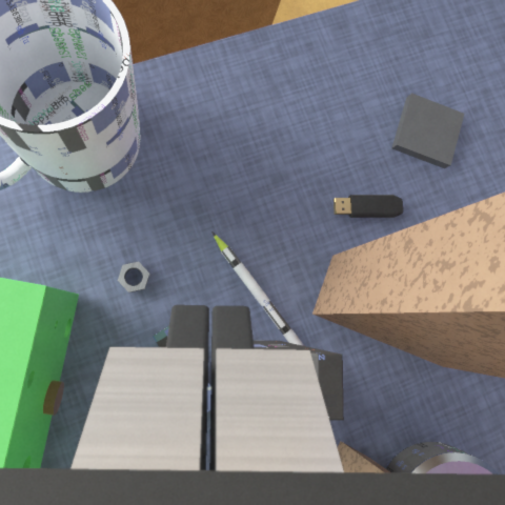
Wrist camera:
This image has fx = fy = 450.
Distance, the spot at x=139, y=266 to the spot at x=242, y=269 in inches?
approx. 3 inches
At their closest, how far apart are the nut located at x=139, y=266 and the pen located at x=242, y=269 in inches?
approx. 2 inches
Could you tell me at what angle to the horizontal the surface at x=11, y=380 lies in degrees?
approx. 0°
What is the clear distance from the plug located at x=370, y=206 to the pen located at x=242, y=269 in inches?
approx. 3 inches
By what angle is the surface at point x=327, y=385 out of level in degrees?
approx. 0°
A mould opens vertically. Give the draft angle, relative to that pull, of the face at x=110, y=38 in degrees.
approx. 0°
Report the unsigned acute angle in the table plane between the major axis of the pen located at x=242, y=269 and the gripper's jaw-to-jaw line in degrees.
approx. 52°
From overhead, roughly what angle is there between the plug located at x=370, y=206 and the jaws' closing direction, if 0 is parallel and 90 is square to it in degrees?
approx. 3°
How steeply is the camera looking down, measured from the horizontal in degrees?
approx. 77°
